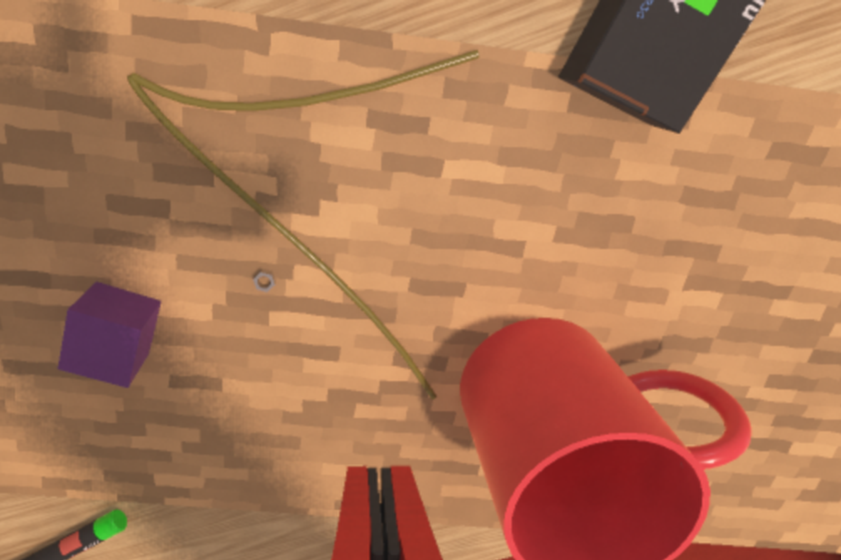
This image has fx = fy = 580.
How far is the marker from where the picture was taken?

354 mm

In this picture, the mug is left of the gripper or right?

right

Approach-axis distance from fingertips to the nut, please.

178 mm

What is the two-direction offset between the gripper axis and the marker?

190 mm left, 193 mm down

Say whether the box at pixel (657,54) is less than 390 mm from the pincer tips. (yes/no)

yes

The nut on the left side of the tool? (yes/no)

yes

